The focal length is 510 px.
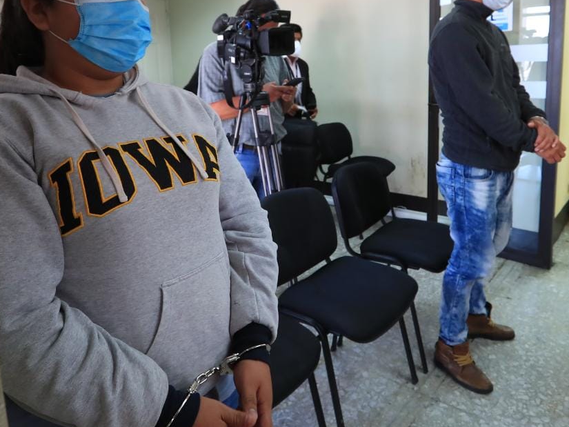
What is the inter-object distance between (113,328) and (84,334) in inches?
2.9

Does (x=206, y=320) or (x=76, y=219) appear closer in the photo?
(x=76, y=219)

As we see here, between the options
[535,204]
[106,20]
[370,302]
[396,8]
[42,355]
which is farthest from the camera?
[396,8]

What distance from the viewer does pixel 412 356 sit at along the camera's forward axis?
7.85 ft

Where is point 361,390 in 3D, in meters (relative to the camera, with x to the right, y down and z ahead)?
(0.32, 0.76, 2.27)

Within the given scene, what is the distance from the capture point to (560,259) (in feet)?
11.8

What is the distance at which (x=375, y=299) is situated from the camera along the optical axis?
2020mm

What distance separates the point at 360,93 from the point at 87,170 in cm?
432

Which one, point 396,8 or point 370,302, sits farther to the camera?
point 396,8

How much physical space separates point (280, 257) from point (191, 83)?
155cm

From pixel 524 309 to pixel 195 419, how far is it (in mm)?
2607

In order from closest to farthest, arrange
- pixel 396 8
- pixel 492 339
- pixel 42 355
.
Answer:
pixel 42 355
pixel 492 339
pixel 396 8

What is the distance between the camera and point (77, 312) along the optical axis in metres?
0.73

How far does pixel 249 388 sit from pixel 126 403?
250mm

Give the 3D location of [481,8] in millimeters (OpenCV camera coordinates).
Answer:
(784, -819, 2051)

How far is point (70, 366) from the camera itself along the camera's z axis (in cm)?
68

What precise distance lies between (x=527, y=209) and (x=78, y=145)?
11.5 feet

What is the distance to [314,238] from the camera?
87.6 inches

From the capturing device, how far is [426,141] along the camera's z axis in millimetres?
4517

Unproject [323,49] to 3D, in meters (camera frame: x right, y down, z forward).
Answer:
(0.38, -1.60, 4.93)

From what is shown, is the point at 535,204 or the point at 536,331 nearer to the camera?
the point at 536,331

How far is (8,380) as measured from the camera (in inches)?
26.3

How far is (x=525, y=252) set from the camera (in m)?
3.53
